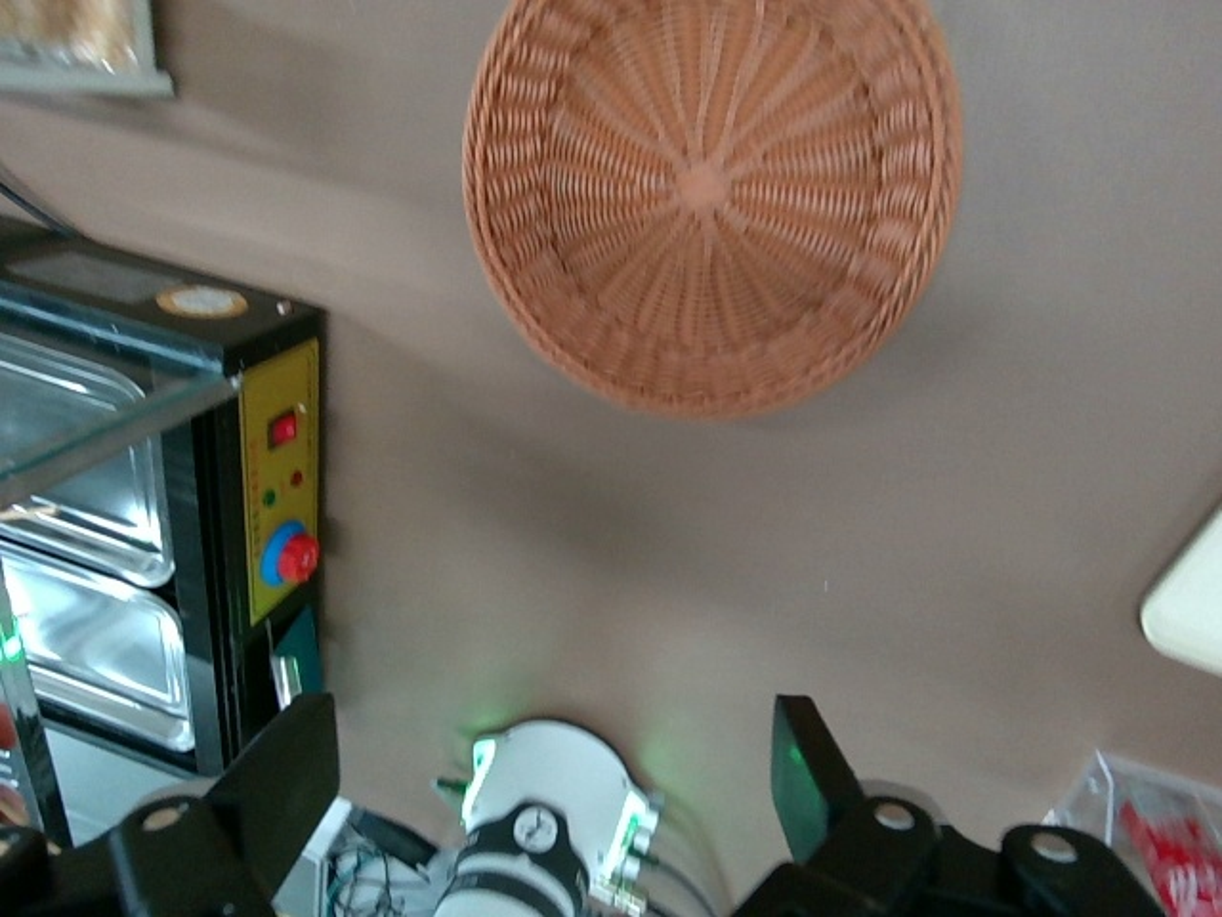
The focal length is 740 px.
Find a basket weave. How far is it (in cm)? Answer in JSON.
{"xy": [711, 186], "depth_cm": 47.5}
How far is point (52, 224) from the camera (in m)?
0.623
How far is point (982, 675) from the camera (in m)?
0.595
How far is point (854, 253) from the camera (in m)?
0.469
